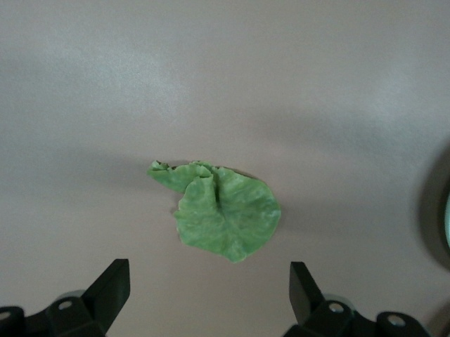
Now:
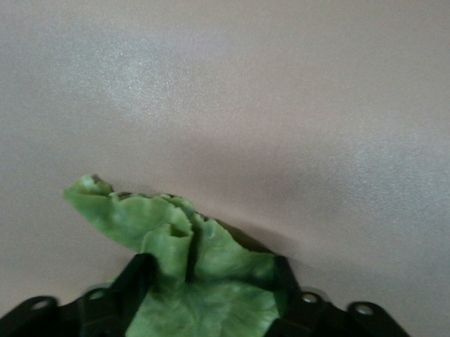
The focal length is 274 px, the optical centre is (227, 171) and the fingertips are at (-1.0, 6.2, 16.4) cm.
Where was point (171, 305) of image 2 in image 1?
[211, 213]
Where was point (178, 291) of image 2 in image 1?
[213, 205]
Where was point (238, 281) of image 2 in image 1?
[244, 195]
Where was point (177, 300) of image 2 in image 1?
[214, 210]
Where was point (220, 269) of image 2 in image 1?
[232, 191]
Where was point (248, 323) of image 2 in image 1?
[253, 217]
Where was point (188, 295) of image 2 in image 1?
[219, 209]
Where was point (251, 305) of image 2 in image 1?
[252, 207]
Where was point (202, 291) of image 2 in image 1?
[226, 205]
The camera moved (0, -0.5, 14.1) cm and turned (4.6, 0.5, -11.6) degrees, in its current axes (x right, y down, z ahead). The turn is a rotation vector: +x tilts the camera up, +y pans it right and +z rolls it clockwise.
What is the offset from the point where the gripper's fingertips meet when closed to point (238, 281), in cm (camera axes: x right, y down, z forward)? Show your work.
Match in image 1: (244, 195)
Lens distortion: small
Corrected for the turn = (244, 195) rotated by (-4.6, -0.5, 11.6) degrees = (234, 220)
Disparity in y = 220 - 281 = -61 px
Pixels from centre = 220 - 171 = 49 px
Depth = (focal length * move down - pixels from centre * move ahead) / disparity = (274 * (-0.5) - 49 * 14.1) / (-61) = (-137 - 690.9) / (-61) = -827.9 / (-61) = 13.6 cm
Right of the camera = (x - centre x) * depth / focal length = (238 - 227) * 13.6 / 274 = 0.5 cm
Down from the camera = (y - centre y) * depth / focal length = (281 - 171) * 13.6 / 274 = 5.5 cm
From the fingertips = (right, down, depth) - fingertips = (0.5, 5.5, 13.6) - (-1.0, 6.2, 16.4) = (1.5, -0.7, -2.8) cm
Between the fingers? maybe
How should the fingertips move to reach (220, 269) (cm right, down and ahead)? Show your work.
Match in image 1: (232, 191)
Lens distortion: small
Corrected for the turn = (232, 191) rotated by (-4.6, -0.5, 11.6) degrees = (223, 214)
Disparity in y = 214 - 269 = -55 px
Pixels from centre = 214 - 171 = 43 px
Depth = (focal length * move down - pixels from centre * move ahead) / disparity = (274 * (-0.5) - 43 * 14.1) / (-55) = (-137 - 606.3) / (-55) = -743.3 / (-55) = 13.5 cm
Right of the camera = (x - centre x) * depth / focal length = (220 - 227) * 13.5 / 274 = -0.3 cm
Down from the camera = (y - centre y) * depth / focal length = (269 - 171) * 13.5 / 274 = 4.8 cm
From the fingertips = (right, down, depth) - fingertips = (-0.3, 4.8, 13.5) - (-1.0, 6.2, 16.4) = (0.7, -1.4, -2.9) cm
Between the fingers? maybe
